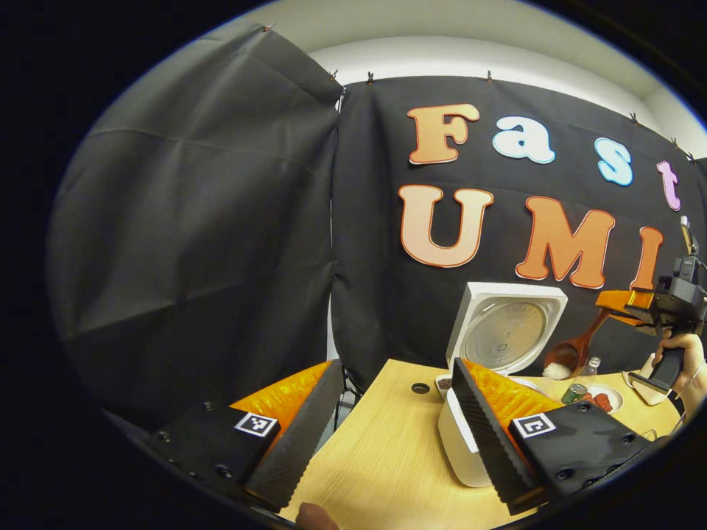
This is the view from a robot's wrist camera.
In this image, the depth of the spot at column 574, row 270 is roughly 52.7 centimetres.
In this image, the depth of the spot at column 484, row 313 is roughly 35.7 centimetres.
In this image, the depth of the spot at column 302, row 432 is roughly 7.6 centimetres.
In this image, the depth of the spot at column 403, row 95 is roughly 76.9 centimetres.
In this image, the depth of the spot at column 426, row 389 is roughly 60.6 centimetres.
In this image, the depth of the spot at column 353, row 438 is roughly 40.4 centimetres.
